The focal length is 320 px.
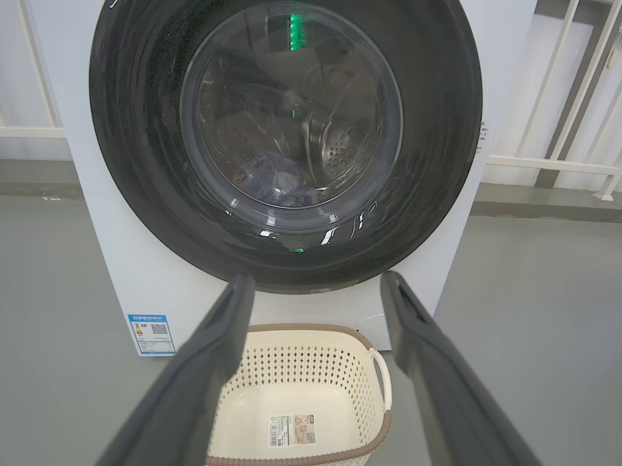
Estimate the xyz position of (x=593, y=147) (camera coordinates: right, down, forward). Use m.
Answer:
(1.197, -0.364, 1.253)

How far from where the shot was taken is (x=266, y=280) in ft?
1.562

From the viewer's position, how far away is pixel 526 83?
3.877ft

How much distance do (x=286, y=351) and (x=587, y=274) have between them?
969mm

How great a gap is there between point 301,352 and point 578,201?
55.39 inches

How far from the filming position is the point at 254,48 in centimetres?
36.6

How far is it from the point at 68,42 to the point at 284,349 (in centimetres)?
51.2

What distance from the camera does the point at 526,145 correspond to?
1310mm

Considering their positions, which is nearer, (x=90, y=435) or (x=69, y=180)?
(x=90, y=435)

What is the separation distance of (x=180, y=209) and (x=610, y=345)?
37.14 inches

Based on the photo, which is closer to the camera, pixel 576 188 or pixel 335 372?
pixel 335 372

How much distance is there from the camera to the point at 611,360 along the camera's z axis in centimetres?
64.4

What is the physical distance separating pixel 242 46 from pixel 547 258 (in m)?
1.098

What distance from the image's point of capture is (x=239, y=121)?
1.367 ft

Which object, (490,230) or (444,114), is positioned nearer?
(444,114)

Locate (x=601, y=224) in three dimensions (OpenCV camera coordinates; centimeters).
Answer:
(119.8, -3.5, 122.7)

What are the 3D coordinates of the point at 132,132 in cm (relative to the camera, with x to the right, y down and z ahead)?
(-20.3, -11.4, 36.2)

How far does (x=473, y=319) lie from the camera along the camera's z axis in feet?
2.437

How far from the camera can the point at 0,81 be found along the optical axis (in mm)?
981

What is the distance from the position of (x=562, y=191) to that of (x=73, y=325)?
1826 mm

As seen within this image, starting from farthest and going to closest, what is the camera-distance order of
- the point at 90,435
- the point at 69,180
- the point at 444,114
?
the point at 69,180 → the point at 90,435 → the point at 444,114

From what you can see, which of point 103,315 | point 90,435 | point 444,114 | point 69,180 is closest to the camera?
point 444,114

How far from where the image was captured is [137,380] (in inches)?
23.10
